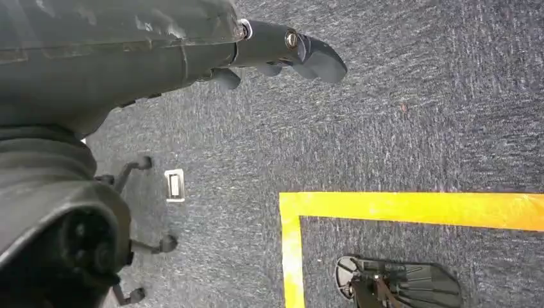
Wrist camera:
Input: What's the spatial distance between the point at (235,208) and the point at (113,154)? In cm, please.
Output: 73.0 centimeters
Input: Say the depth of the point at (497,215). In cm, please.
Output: 42.7 centimeters
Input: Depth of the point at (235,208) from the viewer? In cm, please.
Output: 76.4 centimeters
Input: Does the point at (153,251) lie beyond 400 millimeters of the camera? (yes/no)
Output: Yes
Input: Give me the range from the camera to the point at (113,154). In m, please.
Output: 1.187 meters
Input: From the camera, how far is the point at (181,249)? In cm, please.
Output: 91.1 centimeters
